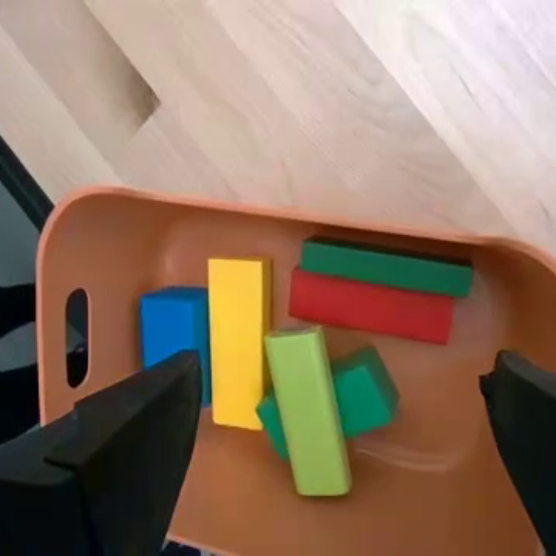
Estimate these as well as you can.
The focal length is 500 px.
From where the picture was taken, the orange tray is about 24 cm away.
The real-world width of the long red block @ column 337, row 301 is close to 2 cm.
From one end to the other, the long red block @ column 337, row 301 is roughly 7 cm.
